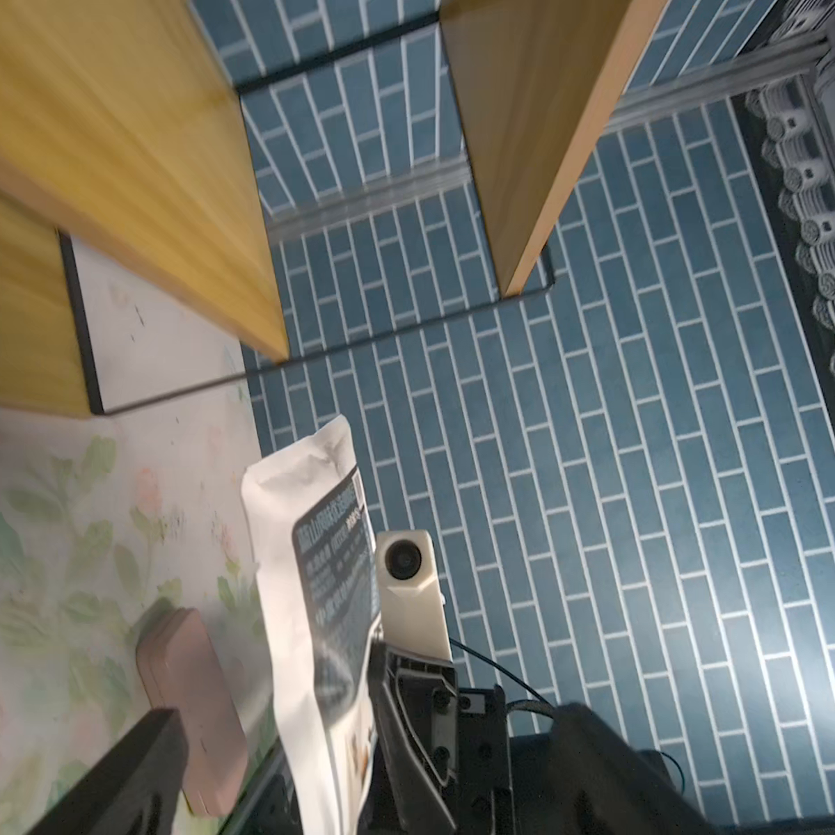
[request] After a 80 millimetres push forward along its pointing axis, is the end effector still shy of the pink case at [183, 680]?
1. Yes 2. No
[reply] 1.
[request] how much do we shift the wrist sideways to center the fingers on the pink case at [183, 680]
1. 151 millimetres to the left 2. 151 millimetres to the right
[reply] 1.
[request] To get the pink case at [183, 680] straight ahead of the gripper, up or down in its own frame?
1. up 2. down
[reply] 2.
